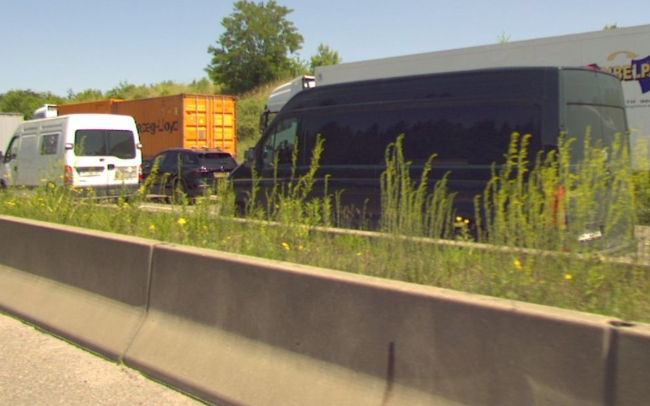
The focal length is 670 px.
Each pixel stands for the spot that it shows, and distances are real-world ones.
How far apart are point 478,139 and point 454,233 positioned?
1.10 m

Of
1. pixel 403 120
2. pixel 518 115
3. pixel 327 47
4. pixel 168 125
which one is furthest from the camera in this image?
pixel 327 47

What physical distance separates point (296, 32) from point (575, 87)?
51.0 m

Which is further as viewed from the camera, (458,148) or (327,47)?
(327,47)

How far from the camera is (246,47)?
5481cm

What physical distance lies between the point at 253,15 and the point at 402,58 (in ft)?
122

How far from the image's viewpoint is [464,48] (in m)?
16.2

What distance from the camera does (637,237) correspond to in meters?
3.31

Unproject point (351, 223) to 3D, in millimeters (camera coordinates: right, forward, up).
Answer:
(368, 8929, -263)

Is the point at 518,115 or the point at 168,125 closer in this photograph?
the point at 518,115

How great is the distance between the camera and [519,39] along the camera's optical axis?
14898 millimetres

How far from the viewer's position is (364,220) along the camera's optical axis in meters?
8.76

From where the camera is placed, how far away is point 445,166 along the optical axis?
25.4 ft

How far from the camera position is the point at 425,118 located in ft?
26.1

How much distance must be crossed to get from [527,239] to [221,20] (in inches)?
2041

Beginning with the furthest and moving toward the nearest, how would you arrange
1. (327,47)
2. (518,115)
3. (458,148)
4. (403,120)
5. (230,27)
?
(230,27) > (327,47) > (403,120) > (458,148) > (518,115)

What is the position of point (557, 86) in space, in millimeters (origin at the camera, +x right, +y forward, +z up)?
(2415, 6657, 1166)

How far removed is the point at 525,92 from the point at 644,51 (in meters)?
7.40

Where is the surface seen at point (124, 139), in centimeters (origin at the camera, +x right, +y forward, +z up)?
(-519, 1832, 164)

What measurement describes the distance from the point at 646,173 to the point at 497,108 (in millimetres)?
3704

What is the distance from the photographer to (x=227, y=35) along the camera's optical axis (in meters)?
56.9

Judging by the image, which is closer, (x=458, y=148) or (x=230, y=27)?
(x=458, y=148)

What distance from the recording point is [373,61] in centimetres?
1863
